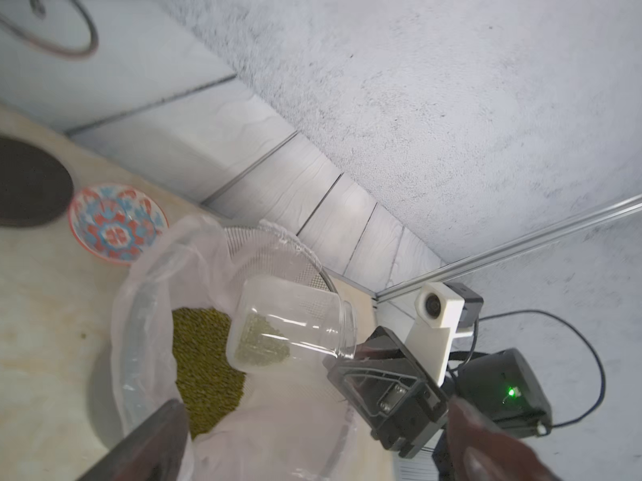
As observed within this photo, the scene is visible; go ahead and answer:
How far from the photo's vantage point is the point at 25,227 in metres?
0.333

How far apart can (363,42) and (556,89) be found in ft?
0.994

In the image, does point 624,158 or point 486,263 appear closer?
point 624,158

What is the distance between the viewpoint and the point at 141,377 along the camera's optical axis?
158 millimetres

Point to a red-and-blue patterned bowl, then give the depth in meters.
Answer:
[118,223], 0.403 meters

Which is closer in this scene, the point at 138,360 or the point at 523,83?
the point at 138,360

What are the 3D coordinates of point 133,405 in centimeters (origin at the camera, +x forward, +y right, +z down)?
(15.1, -11.2, 9.3)

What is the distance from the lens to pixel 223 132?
1.468 ft

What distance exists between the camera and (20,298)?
308mm

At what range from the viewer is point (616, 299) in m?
0.593

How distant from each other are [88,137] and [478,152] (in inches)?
26.35

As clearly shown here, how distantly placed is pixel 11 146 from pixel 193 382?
0.385 meters

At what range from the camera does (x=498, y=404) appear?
243mm

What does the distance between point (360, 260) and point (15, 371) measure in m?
0.683

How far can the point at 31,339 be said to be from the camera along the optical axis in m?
0.301

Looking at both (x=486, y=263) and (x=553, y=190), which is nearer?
(x=553, y=190)

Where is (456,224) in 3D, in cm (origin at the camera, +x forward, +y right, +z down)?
(67.4, 32.7, -3.5)

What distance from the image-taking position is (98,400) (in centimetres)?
32.2
